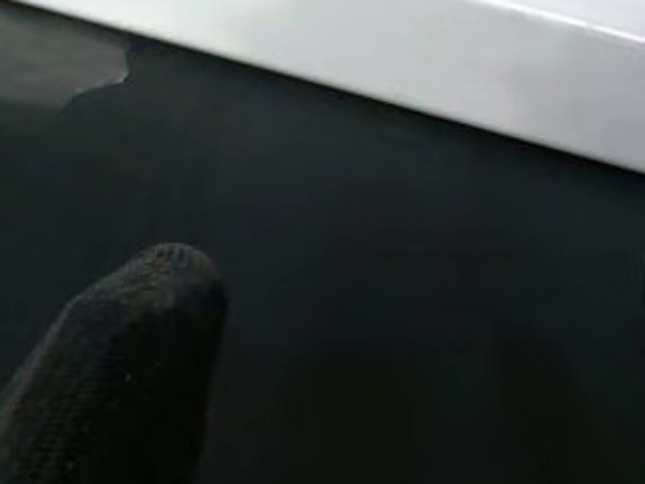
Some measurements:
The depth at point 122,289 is 8.5 cm.
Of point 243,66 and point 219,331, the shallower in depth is point 219,331.
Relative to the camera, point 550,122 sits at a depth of 18.8 cm.
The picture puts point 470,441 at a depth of 13.6 cm.
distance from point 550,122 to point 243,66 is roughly 8.4 cm
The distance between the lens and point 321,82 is 20.9 cm.
